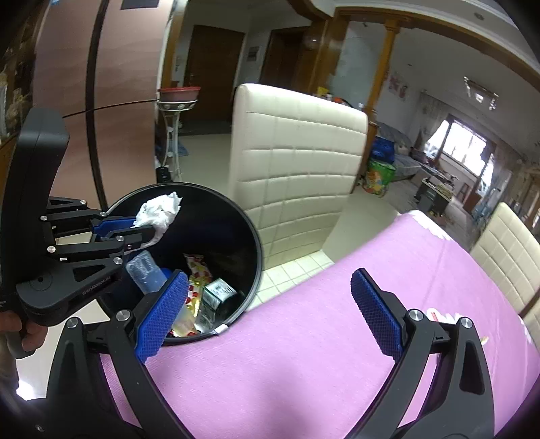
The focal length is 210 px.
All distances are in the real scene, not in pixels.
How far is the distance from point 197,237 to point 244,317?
202 mm

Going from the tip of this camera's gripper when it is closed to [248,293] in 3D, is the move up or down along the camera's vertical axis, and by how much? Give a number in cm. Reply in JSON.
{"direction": "down", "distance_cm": 4.3}

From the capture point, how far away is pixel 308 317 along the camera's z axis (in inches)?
8.06

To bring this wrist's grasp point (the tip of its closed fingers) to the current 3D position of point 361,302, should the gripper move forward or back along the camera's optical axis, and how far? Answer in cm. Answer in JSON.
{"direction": "back", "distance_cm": 3.5}

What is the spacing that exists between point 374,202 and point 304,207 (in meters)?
2.15

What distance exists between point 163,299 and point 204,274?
33.2 centimetres

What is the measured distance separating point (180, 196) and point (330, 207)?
17.35 inches

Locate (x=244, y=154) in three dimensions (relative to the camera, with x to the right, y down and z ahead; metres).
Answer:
(-0.044, -0.110, 0.355)

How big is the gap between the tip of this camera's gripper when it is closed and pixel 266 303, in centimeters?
10.5

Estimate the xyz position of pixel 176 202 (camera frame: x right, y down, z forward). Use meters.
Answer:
(-0.093, -0.014, 0.195)

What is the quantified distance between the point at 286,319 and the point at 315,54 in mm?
2755

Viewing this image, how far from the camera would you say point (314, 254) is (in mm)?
735

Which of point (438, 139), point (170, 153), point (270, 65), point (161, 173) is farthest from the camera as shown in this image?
point (438, 139)

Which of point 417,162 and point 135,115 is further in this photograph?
point 417,162

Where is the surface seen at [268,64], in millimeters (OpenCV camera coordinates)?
(-15, -2528, 2789)

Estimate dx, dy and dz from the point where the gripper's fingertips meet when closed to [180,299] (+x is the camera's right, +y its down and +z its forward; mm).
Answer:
(-48, 7, -32)

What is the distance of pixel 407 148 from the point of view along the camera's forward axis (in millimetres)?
4072

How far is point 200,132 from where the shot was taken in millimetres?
3158

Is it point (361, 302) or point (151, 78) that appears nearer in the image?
point (361, 302)

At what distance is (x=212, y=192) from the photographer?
0.29 m

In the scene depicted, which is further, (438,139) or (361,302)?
(438,139)

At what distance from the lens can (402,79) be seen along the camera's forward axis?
2.98 meters

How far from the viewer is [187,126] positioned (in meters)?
3.18

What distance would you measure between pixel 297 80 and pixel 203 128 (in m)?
1.85

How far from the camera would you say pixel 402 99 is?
3.35m

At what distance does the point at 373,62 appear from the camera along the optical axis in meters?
2.06

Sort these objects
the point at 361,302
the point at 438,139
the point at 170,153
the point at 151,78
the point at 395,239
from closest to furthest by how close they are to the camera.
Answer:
the point at 361,302, the point at 395,239, the point at 151,78, the point at 170,153, the point at 438,139
